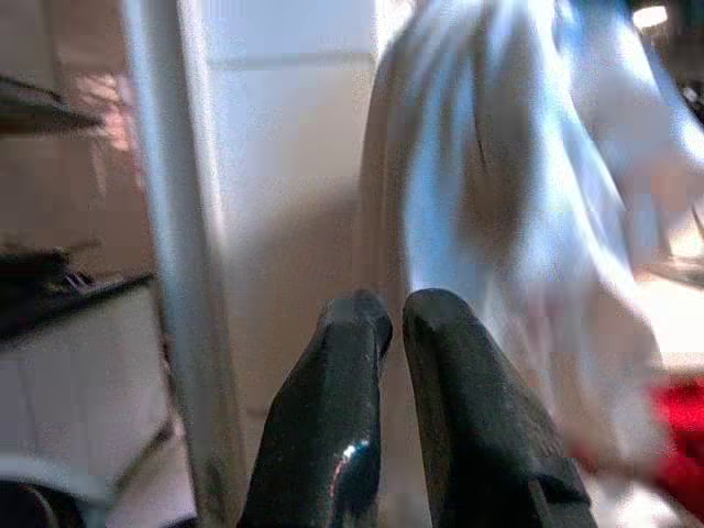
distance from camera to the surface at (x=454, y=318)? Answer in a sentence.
The surface at (x=454, y=318) lies at roughly 3.1 inches from the camera.

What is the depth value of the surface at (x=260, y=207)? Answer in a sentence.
The surface at (x=260, y=207) sits 13.8 inches from the camera.

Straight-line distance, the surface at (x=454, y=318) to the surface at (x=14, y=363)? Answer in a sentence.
The estimated distance from the surface at (x=14, y=363) to the surface at (x=454, y=318) is 42.2 inches.

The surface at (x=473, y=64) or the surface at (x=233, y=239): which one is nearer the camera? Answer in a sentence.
Of the surface at (x=233, y=239) and the surface at (x=473, y=64), the one nearer the lens is the surface at (x=473, y=64).

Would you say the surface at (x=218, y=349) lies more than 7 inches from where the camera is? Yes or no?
yes

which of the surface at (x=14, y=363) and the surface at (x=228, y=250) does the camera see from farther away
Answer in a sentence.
As for the surface at (x=14, y=363) and the surface at (x=228, y=250), the farther away is the surface at (x=14, y=363).

